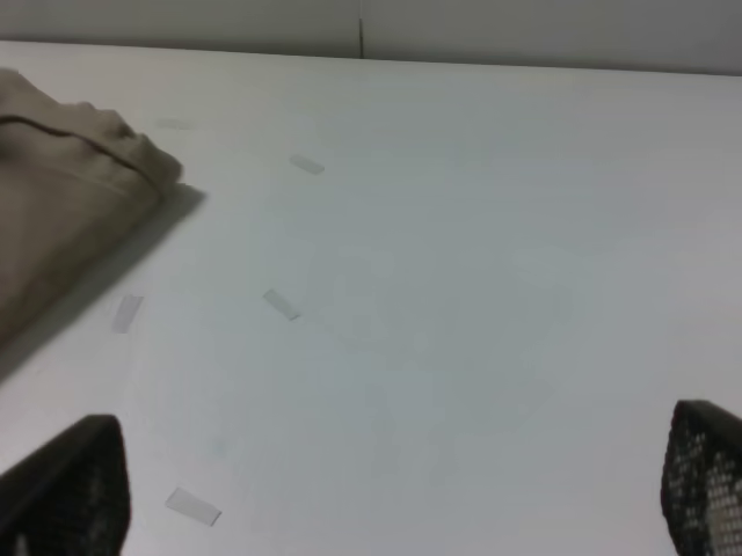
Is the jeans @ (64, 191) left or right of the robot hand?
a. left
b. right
a
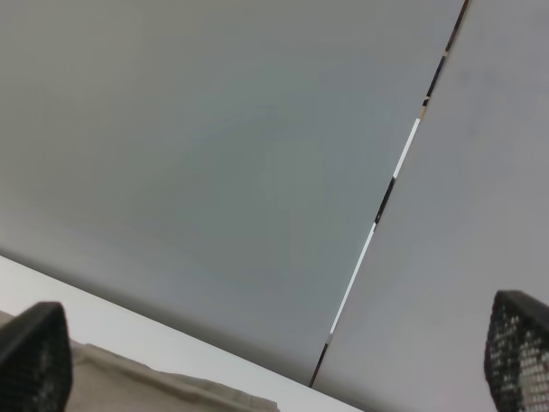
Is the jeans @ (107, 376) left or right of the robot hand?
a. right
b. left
b
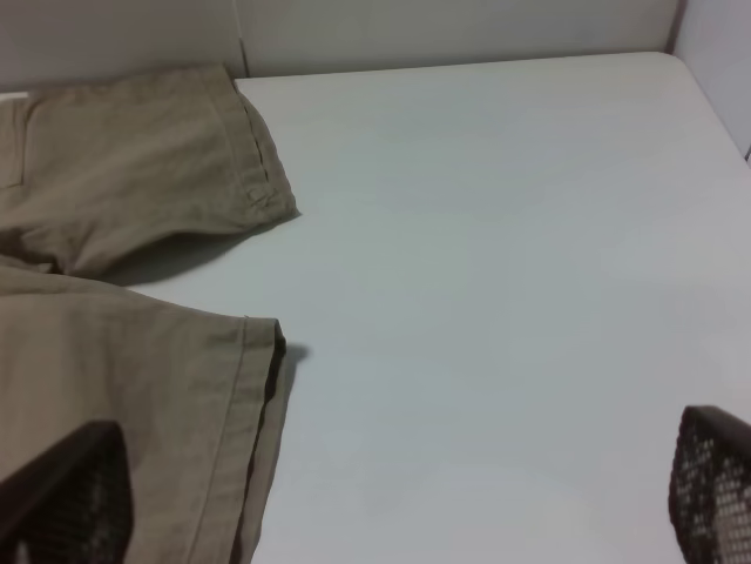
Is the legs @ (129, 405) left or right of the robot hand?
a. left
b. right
a
